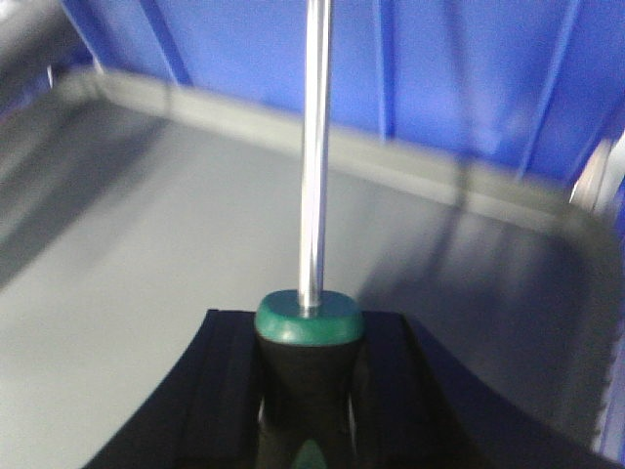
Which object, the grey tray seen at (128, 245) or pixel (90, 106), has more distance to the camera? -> Pixel (90, 106).
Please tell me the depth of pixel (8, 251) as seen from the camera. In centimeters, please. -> 25.5 centimeters.
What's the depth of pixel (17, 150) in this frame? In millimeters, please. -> 292 millimeters.
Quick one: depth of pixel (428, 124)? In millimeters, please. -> 228 millimeters.
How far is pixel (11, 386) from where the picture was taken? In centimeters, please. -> 21.3 centimeters.
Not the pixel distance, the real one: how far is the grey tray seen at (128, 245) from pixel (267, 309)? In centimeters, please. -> 15.9 centimeters.
